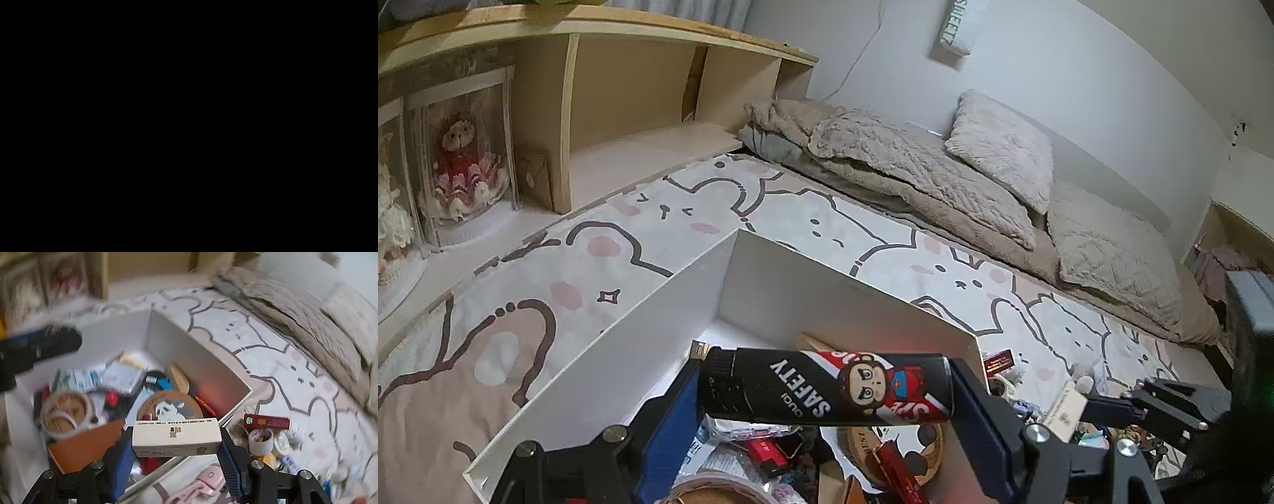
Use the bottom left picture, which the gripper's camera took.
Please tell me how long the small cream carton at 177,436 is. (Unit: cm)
5.4 cm
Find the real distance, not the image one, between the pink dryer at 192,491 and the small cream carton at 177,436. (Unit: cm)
17.0 cm
